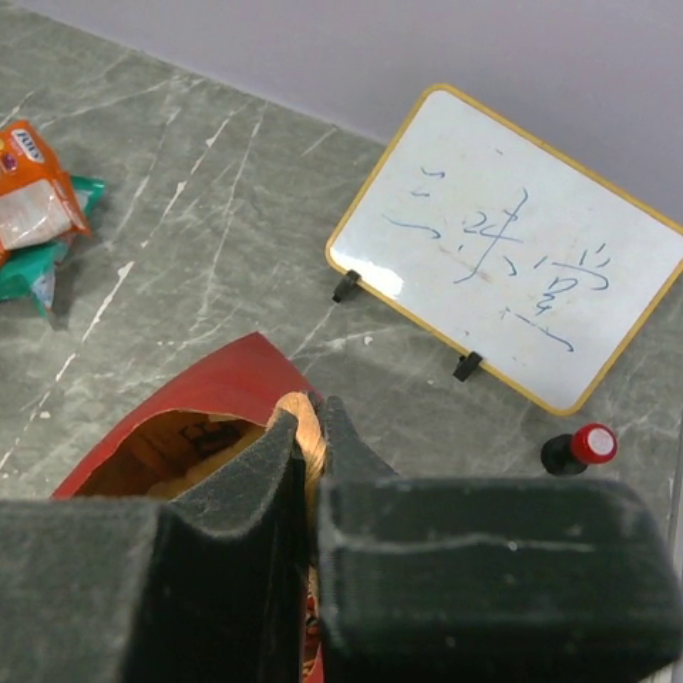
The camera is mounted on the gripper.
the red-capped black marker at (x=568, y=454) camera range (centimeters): 52
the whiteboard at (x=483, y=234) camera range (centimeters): 55
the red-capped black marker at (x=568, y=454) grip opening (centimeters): 3
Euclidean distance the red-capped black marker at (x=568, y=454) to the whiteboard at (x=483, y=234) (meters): 0.23
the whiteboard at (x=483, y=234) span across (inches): 8
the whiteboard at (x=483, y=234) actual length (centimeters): 30
